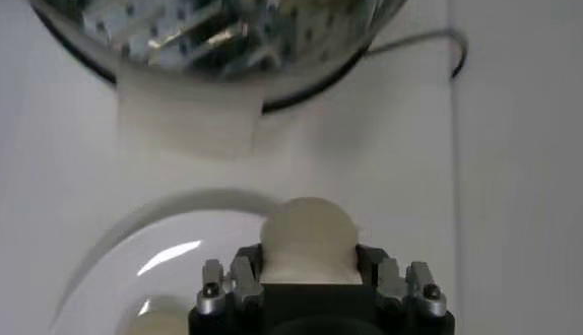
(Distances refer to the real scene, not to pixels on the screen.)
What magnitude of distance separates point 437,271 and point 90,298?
1.470 feet

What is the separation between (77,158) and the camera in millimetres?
396

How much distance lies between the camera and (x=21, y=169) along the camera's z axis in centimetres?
38.1

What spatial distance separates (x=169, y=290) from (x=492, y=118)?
50.8cm

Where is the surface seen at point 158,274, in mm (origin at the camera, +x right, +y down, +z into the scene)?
(-155, 125, 386)

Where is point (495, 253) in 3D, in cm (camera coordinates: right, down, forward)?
(29.2, 12.3, 46.8)

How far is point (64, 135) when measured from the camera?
397mm

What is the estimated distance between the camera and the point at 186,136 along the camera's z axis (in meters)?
0.429

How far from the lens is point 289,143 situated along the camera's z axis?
1.508 feet

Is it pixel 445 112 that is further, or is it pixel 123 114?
pixel 445 112

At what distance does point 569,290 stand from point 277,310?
44.3cm

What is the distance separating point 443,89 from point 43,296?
1.985 ft

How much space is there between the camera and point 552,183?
43.0cm

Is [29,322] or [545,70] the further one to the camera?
[545,70]

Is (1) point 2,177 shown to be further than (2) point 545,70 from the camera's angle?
No

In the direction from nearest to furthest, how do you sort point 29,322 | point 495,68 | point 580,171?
point 29,322 < point 580,171 < point 495,68

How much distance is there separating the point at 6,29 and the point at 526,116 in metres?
0.683

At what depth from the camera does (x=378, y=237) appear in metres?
0.467

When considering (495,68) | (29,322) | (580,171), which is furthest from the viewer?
(495,68)

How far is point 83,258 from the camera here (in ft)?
1.242

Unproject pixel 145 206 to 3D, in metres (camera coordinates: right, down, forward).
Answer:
(-0.177, 0.048, 0.403)

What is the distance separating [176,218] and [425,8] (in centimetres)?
51.0

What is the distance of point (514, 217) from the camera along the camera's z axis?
1.498 ft
